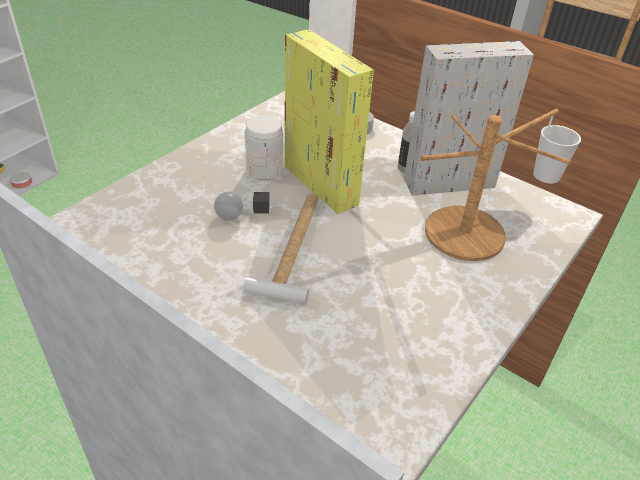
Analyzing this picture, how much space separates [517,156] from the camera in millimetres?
1634

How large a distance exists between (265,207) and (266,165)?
112 millimetres

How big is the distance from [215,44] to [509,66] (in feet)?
10.136

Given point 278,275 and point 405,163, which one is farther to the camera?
point 405,163

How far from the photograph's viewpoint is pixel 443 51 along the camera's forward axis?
3.636 ft

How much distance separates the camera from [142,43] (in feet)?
12.644

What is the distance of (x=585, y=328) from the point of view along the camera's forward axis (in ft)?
7.299

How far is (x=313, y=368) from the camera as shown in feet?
3.089

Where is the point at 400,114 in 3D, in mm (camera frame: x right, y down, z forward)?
(239, -372, 1808)

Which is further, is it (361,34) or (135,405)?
(361,34)

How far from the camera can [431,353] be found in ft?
3.194

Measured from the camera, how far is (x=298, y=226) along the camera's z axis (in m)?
1.154

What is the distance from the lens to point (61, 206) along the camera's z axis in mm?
2614

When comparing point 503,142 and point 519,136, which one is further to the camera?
point 519,136

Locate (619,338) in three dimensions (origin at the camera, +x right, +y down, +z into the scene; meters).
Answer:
(1.078, 0.355, 2.196)

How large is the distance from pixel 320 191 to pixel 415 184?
19.8 centimetres

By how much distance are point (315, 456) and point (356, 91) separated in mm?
614
